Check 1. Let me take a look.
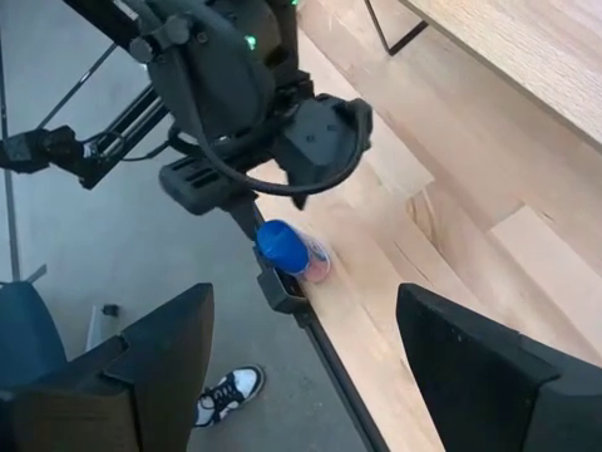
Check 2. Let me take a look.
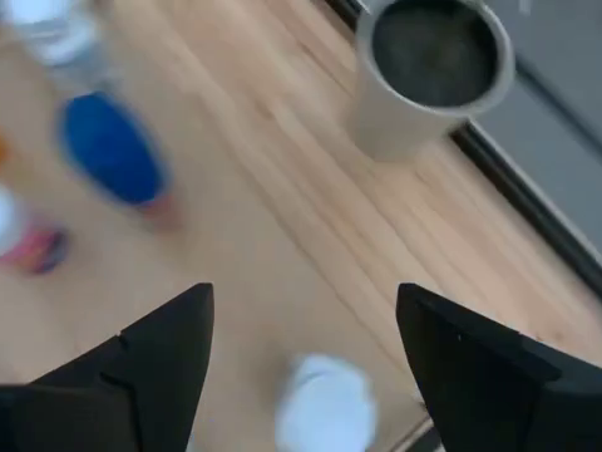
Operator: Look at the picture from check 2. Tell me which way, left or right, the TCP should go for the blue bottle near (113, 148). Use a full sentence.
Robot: With the gripper as reference, the blue bottle near (113, 148) sits to the left.
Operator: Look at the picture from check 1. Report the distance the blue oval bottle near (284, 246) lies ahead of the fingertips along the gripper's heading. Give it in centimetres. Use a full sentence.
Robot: The forward distance from the fingertips along the approach axis to the blue oval bottle near (284, 246) is 28.5 cm.
